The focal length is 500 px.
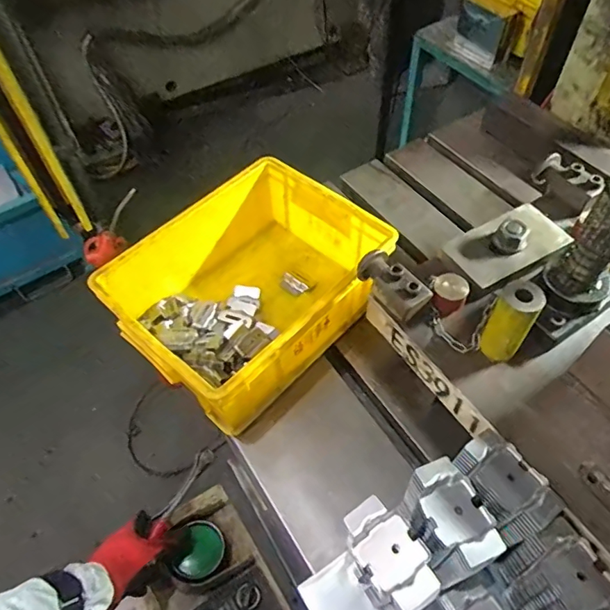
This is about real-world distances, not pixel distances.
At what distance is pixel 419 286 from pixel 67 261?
6.110 ft

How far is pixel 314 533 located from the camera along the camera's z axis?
58.0cm

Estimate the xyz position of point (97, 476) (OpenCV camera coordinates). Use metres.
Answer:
(-0.738, 0.612, 1.764)

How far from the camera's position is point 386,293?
58.0 centimetres

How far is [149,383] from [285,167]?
4.243 feet

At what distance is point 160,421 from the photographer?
1.814m

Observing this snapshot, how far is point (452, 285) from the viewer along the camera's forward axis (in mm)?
573

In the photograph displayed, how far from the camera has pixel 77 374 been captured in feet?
6.322

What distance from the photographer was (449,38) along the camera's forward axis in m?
1.430

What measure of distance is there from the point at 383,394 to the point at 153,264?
374 mm

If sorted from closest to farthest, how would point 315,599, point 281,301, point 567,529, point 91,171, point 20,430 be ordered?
point 567,529
point 315,599
point 281,301
point 20,430
point 91,171

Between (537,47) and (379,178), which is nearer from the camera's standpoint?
(379,178)

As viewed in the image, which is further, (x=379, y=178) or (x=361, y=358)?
(x=379, y=178)

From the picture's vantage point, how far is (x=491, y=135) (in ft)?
3.087

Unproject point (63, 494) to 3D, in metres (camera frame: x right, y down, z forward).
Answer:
(-0.845, 0.662, 1.734)

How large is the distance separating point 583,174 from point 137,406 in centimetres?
162.2

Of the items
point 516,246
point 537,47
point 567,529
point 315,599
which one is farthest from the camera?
point 537,47

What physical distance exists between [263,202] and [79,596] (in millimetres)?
586

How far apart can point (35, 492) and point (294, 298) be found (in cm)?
149.5

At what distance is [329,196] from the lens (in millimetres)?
726

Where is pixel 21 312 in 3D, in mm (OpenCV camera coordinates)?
(-1185, 33, 2074)

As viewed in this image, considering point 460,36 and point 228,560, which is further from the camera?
point 460,36

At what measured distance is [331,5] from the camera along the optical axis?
8.389ft
